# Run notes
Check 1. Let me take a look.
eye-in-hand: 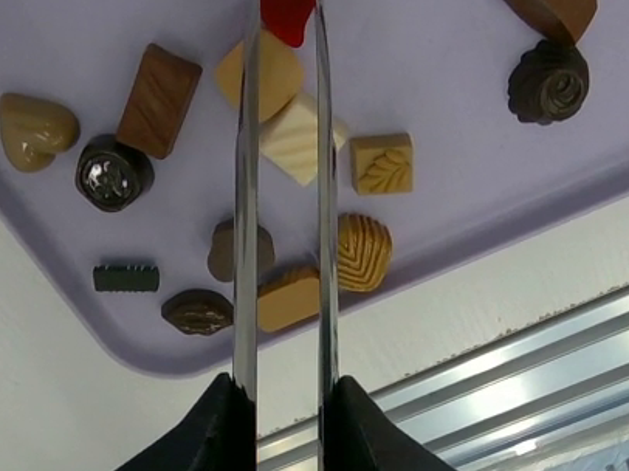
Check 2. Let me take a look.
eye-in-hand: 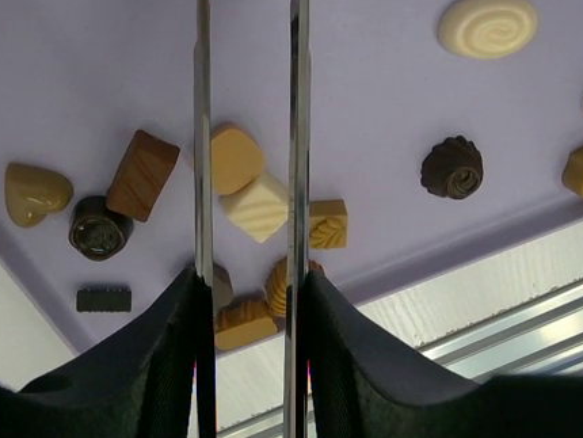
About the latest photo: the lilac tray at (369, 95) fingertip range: 11.9 cm
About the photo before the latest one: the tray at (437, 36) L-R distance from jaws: Right by 5.4 cm
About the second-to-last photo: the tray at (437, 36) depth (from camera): 21.5 cm
